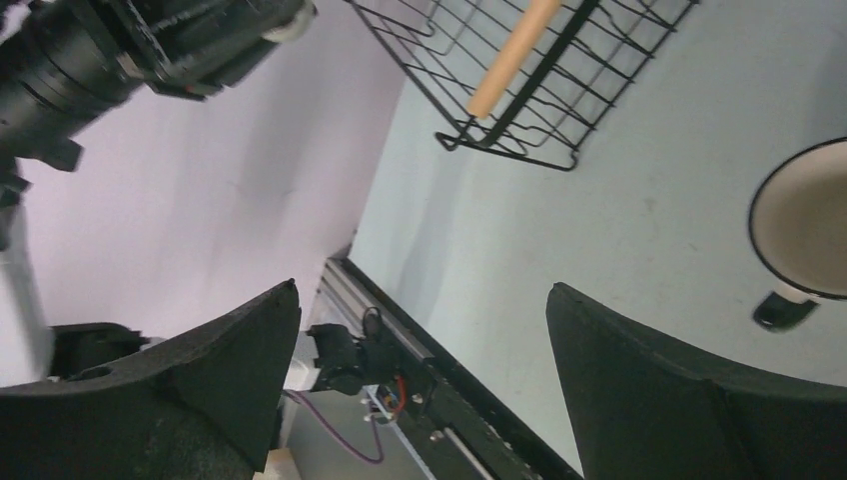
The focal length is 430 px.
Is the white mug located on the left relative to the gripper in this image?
no
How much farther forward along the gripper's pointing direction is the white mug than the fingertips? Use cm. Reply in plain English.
The white mug lies ahead of the gripper tips, along the gripper axis, by 10.0 centimeters.
